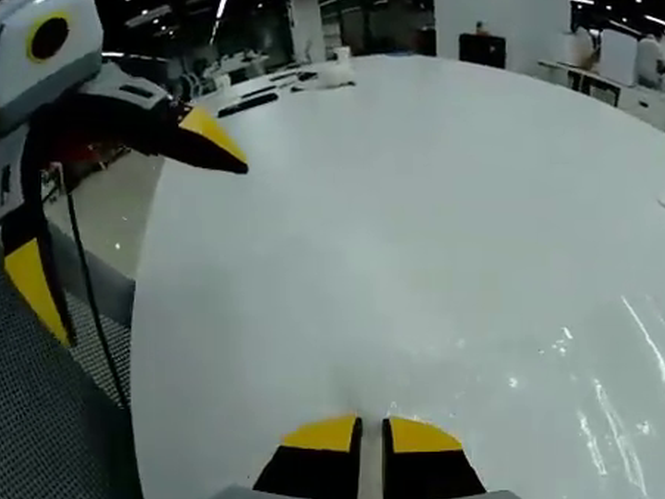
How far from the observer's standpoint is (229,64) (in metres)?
4.099

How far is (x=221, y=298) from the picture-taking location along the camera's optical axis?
0.223m

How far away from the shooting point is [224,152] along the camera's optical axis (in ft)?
0.524

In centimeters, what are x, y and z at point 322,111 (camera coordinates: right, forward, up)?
(-2.6, 57.9, 27.5)

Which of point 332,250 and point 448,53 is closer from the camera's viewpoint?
point 332,250

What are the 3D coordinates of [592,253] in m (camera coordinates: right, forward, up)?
(0.213, 0.192, 0.000)

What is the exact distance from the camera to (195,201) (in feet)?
1.180

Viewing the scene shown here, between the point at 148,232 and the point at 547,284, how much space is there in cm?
40.2

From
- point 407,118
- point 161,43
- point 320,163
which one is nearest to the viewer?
point 320,163

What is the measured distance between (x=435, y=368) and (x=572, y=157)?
1.241 ft

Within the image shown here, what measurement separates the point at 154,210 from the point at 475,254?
384mm

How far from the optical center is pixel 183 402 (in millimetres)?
160

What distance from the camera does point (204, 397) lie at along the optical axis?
6.35 inches

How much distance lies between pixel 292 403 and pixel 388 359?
0.059m

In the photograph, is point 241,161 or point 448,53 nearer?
point 241,161

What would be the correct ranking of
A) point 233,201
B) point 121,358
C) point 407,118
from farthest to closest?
1. point 407,118
2. point 233,201
3. point 121,358

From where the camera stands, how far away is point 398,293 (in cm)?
20.0

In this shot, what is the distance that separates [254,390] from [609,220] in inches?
13.48

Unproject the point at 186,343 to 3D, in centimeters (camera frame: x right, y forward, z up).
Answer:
(-10.4, 19.5, -6.4)

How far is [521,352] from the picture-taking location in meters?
0.148

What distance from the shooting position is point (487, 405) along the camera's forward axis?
131 millimetres

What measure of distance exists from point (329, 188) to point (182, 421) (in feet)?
0.830

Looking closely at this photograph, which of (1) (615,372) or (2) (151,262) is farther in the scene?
(2) (151,262)
